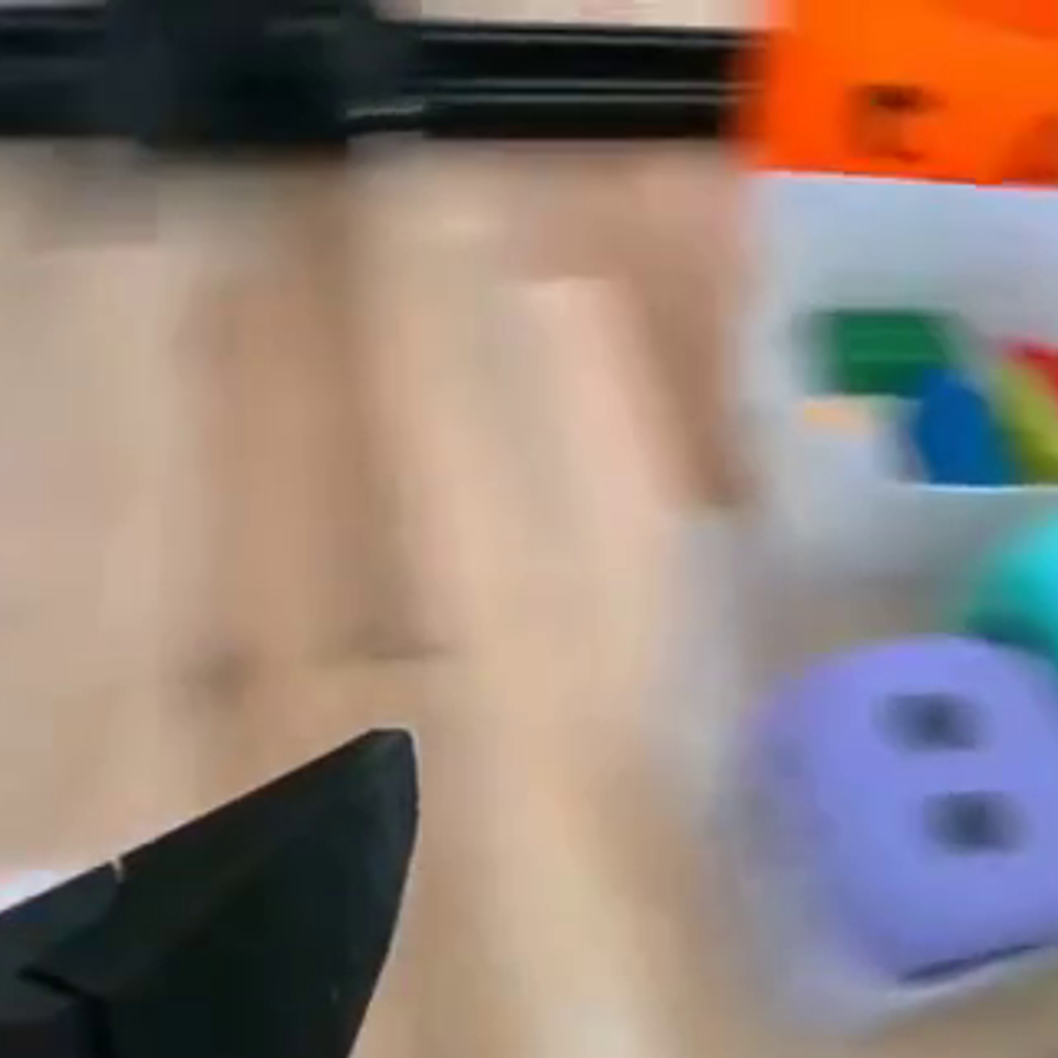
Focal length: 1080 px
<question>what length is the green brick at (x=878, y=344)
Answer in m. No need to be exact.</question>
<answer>0.06</answer>
